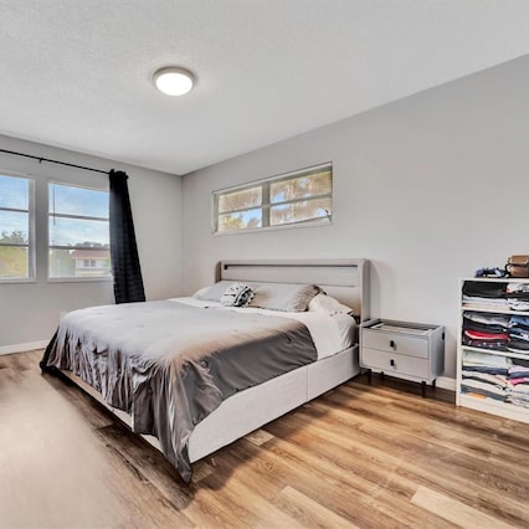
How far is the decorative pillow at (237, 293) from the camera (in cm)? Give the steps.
Edge pixels: (221, 295), (254, 295)
Real size ≈ 37.3 cm
Size in pixels = 254 − 221 = 33 px
Focal length ≈ 330 px
Depth = focal length × real size ÷ size in pixels = 330 × 37.3 ÷ 33 = 373.0 cm
